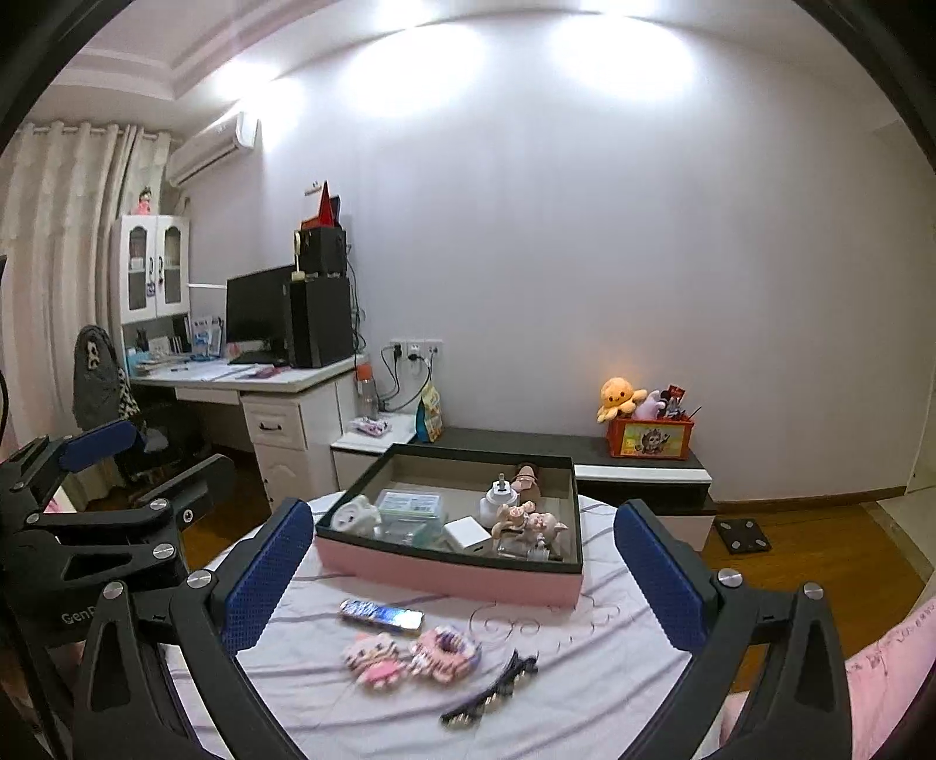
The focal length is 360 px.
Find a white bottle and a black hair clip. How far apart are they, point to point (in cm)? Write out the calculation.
White bottle: pixel (502, 494), depth ≈ 40.7 cm
Black hair clip: pixel (518, 669), depth ≈ 22.2 cm
Offset across the image ≈ 10.0 cm
Depth offset = 40.7 − 22.2 = 18.5 cm
Straight-line distance = √(offset across the image² + depth offset²) = √(10.0² + 18.5²) = 21.0 cm
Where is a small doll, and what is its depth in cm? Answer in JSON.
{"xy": [372, 658], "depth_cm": 22.2}
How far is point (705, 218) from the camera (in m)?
1.080
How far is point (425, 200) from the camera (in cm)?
134.6
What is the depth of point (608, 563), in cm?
34.2
